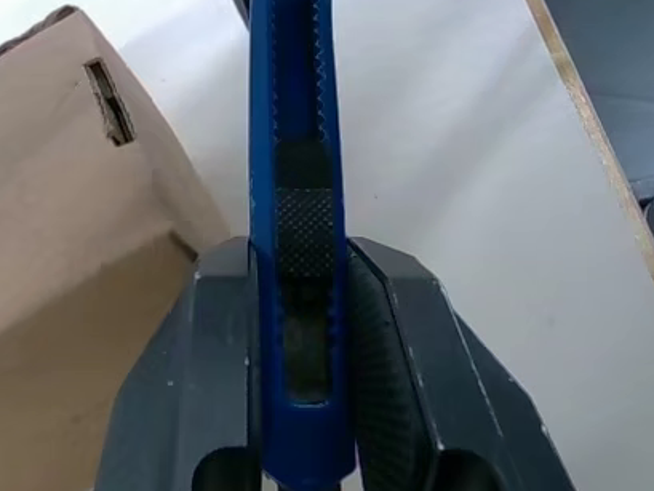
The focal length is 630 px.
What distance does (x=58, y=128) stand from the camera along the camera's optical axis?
0.14 m

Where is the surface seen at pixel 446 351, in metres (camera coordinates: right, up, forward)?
(0.013, -0.011, 0.070)

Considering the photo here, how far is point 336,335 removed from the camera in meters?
0.09

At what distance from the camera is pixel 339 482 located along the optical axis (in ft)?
0.27

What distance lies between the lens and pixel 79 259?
10.7 centimetres

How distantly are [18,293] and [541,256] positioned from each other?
12.2 cm

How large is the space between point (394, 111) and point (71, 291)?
0.14 metres

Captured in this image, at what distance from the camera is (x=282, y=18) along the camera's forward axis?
0.12 metres

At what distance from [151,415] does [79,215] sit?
6.4cm

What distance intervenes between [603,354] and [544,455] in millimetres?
89

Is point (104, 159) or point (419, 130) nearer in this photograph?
point (104, 159)

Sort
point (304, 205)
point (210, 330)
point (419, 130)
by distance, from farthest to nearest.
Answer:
point (419, 130), point (304, 205), point (210, 330)

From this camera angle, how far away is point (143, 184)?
4.41 inches

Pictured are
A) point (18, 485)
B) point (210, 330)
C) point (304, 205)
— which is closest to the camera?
point (210, 330)

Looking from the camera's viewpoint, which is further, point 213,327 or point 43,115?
point 43,115

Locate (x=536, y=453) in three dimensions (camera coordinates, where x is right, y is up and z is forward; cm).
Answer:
(2.0, -2.0, 6.4)

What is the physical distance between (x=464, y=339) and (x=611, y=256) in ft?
0.33

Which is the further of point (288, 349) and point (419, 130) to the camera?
point (419, 130)

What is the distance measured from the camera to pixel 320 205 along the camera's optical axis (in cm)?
9.7

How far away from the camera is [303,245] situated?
9.3cm

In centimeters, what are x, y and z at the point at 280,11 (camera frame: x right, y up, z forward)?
(-0.9, 4.4, 11.8)

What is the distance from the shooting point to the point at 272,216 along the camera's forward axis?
95mm

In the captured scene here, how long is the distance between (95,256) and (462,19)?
0.18m
